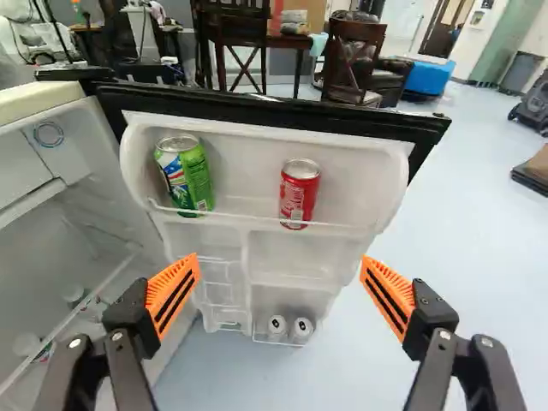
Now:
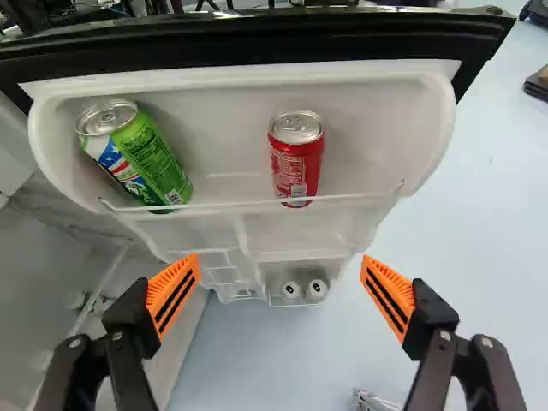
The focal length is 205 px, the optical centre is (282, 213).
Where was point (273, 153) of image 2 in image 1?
[282, 183]
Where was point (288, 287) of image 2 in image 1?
[274, 321]
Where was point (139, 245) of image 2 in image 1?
[146, 254]
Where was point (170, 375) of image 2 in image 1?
hidden
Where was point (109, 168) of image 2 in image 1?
[168, 175]
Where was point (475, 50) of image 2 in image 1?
[425, 138]
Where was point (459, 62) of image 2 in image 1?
[413, 144]
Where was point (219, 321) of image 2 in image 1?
[197, 351]
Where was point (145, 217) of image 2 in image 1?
[173, 219]
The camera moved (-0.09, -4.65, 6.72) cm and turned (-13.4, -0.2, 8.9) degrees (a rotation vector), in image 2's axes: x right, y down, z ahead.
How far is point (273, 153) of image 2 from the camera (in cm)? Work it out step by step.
Same point in image 1: (282, 183)
Lens distortion: small
Corrected for the turn = (282, 183) rotated by (13.4, 0.2, -8.9) degrees = (274, 132)
Parallax in y = 132 - 153 = -21 px
Pixels from centre = 132 - 213 = -81 px
Depth = (focal length * move down - pixels from centre * move ahead) / parallax = (205 * (-4.65) - (-81) * 6.72) / (-21) = (-953.25 - (-544.32)) / (-21) = -408.93 / (-21) = 19.5 cm
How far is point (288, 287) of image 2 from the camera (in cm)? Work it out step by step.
Same point in image 1: (274, 321)
Lens distortion: small
Corrected for the turn = (274, 321) rotated by (13.4, 0.2, -8.9) degrees = (287, 266)
Parallax in y = 266 - 287 = -21 px
Pixels from centre = 266 - 213 = 53 px
Depth = (focal length * move down - pixels from centre * move ahead) / parallax = (205 * (-4.65) - 53 * 6.72) / (-21) = (-953.25 - 356.16) / (-21) = -1309.41 / (-21) = 62.4 cm
